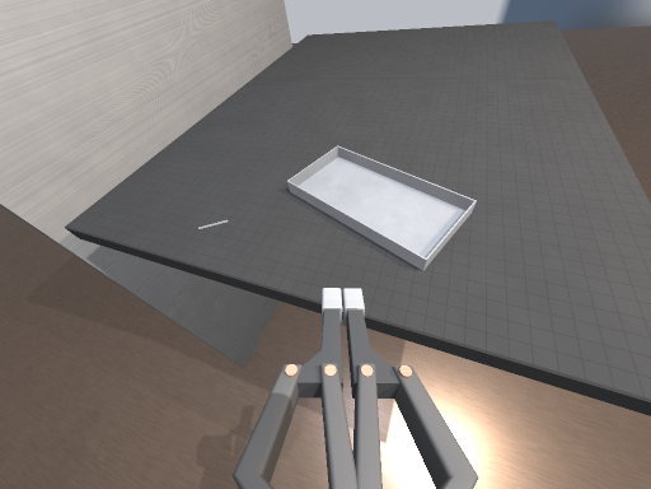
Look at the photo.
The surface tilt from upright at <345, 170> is 90 degrees.
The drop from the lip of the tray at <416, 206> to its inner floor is 0.018 meters.
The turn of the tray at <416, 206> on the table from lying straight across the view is 44 degrees.
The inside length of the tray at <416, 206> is 0.211 meters.
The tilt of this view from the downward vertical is 39 degrees.
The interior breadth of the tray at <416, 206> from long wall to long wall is 0.102 meters.
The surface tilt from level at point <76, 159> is 90 degrees.
